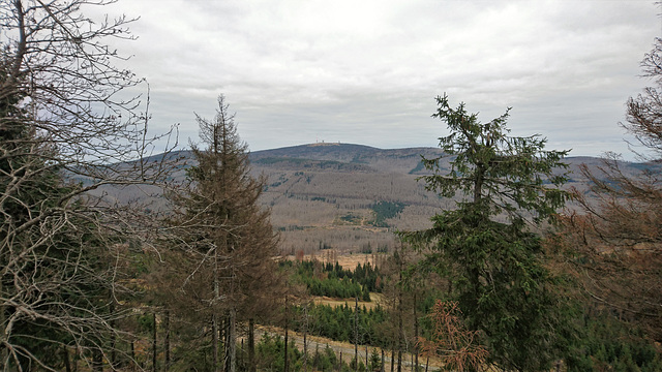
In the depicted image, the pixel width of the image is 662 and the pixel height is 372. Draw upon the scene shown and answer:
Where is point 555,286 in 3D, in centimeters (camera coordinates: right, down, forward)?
(481, 216, 616)

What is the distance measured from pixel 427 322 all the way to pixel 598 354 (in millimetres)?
26075

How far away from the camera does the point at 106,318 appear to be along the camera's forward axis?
3221 mm

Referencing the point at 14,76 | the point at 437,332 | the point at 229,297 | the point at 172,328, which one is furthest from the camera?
the point at 172,328

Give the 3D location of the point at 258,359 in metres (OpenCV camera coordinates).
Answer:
(-3.51, 8.35, 13.88)

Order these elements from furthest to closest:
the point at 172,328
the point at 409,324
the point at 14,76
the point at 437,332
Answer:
the point at 409,324 → the point at 172,328 → the point at 437,332 → the point at 14,76

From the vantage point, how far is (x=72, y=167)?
3350mm

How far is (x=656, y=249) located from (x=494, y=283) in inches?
119

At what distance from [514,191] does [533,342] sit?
3366mm

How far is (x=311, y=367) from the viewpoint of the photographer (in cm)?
2150

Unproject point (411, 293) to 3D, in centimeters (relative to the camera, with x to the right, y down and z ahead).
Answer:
(479, 646, 1720)

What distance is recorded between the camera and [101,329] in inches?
130

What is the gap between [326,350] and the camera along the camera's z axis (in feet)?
77.0

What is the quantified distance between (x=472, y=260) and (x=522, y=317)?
1.62 m

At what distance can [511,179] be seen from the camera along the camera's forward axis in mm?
6898

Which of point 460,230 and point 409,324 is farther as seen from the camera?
point 409,324

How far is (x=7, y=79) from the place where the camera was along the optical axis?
10.4ft

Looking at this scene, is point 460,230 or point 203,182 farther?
point 203,182

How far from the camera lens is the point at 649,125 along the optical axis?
239 inches

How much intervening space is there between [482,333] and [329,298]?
38.1 meters

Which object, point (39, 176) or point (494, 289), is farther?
point (494, 289)

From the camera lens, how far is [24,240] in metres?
3.52

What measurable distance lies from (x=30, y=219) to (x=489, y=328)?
8.19 metres
